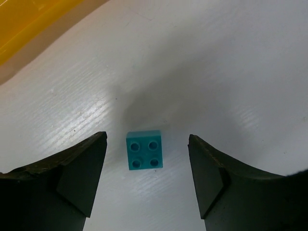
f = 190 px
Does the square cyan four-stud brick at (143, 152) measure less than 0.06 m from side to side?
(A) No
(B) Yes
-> (B) Yes
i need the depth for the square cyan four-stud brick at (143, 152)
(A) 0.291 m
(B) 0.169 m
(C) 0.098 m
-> (B) 0.169 m
